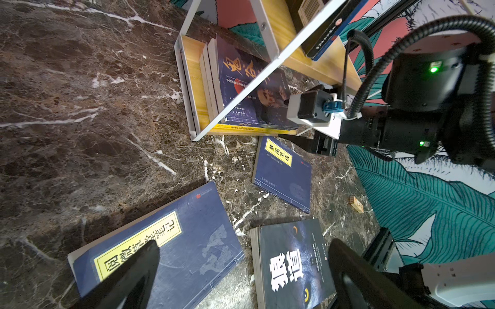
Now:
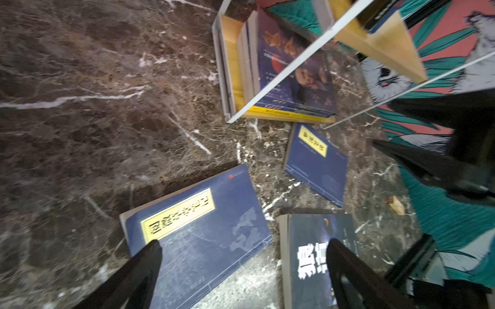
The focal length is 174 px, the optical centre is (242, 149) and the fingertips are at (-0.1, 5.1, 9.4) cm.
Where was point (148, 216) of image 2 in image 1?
[103, 251]
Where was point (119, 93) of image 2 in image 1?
[68, 117]
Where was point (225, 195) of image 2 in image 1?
[192, 216]
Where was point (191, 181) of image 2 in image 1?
[155, 205]
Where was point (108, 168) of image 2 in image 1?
[53, 201]
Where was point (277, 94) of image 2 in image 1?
[243, 118]
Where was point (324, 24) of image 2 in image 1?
[272, 54]
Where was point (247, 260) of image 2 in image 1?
[219, 282]
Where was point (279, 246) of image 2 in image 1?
[251, 261]
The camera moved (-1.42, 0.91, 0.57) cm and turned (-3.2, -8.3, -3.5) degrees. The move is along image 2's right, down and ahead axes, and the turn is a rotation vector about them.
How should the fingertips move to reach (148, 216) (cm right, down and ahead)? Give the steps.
Match in image 1: (103, 251)
Lens distortion: small
With the camera's turn undone = (103, 251) rotated by (3.2, 8.3, 3.5) degrees = (138, 223)
Disparity in x = 138 − 148 = -10 px
Pixels from centre = 138 − 242 = -104 px
Depth = (focal length × move right − pixels from centre × move ahead) ÷ disparity = (174 × (-1.42) − (-104) × 0.57) ÷ (-10) = (-247.08 − (-59.28)) ÷ (-10) = -187.8 ÷ (-10) = 18.8 cm
Right of the camera ≈ -10.1 cm
Down from the camera ≈ 6.8 cm
Offset = (right, down, depth) − fingertips = (-10.1, 6.8, 18.8) − (-0.1, 5.1, 9.4) = (-10.0, 1.7, 9.4) cm
Between the fingers? no
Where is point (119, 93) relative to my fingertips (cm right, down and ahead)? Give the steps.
Match in image 1: (68, 117)
Lens distortion: small
With the camera's turn undone = (68, 117) rotated by (3.2, 8.3, 3.5) degrees = (113, 102)
Disparity in y = 102 − 93 = 9 px, too small to triangulate
Depth ≈ 24.3 cm
Right of the camera ≈ -17.1 cm
Down from the camera ≈ -7.3 cm
Offset = (right, down, depth) − fingertips = (-17.1, -7.3, 24.3) − (-0.1, 5.1, 9.4) = (-17.0, -12.4, 14.9) cm
Between the fingers? no
